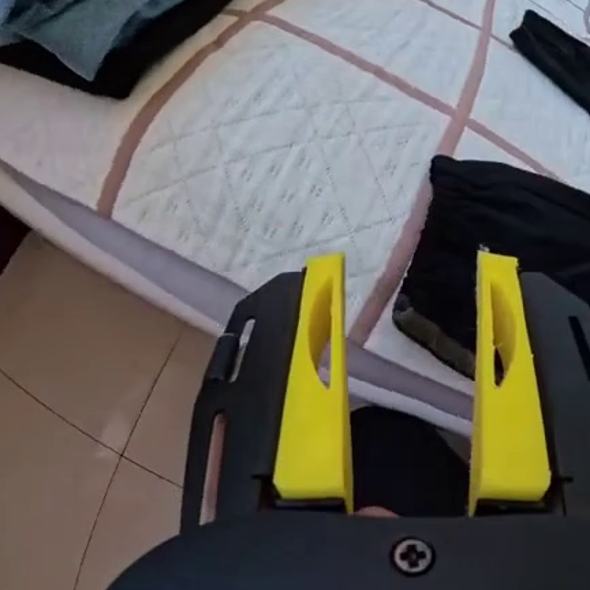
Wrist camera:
Checking: how far is the surface at <463, 144> from my camera right now? Give it in inches. Reply in plain English.
I'd estimate 11.6 inches.

Estimate how far from the lens the surface at <526, 160> is. Give it in inches. Reply in plain English.
About 11.8 inches from the camera.

Let me know the depth of the surface at <247, 49>. Give it in inches. Reply in plain English.
The camera is 11.6 inches from the surface at <247, 49>.

Let me know the depth of the surface at <384, 134>. Give it in inches. Reply in plain English.
11.2 inches.

